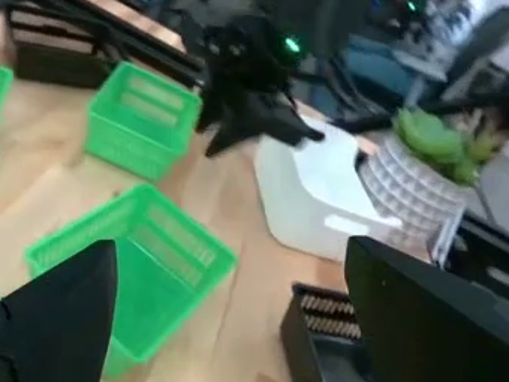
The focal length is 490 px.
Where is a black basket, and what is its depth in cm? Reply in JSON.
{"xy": [63, 60], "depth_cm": 61.1}
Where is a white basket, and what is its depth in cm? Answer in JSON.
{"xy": [319, 208], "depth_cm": 53.2}
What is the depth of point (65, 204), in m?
0.473
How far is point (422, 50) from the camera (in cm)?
210.9
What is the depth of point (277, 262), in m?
0.545
